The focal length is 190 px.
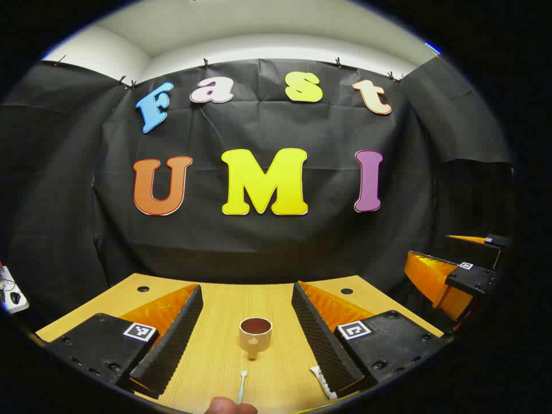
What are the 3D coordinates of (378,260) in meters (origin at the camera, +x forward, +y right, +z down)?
(0.719, 0.481, 0.271)

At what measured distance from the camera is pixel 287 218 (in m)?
0.719

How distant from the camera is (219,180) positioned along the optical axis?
2.299 ft

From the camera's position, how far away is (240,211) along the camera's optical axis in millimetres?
700

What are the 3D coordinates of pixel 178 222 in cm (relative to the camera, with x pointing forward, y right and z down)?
(66.4, -39.1, 6.9)

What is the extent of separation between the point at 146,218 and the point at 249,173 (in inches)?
19.47

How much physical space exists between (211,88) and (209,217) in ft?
2.454

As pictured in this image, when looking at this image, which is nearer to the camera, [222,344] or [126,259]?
[222,344]

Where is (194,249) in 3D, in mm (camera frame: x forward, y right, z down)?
(664, -321, 196)

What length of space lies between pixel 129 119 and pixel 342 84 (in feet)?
3.984

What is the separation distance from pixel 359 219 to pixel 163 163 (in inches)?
35.36

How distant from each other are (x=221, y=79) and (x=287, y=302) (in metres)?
1.191

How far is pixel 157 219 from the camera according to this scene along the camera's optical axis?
25.55 inches

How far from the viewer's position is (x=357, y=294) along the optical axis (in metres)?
0.573

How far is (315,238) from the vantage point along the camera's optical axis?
2.368ft

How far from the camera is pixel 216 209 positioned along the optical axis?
69.1 centimetres

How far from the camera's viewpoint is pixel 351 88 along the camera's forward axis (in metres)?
0.777

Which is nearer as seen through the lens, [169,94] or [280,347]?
[280,347]

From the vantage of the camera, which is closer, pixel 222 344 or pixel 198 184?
pixel 222 344

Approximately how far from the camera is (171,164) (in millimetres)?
680

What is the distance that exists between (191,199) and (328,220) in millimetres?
558
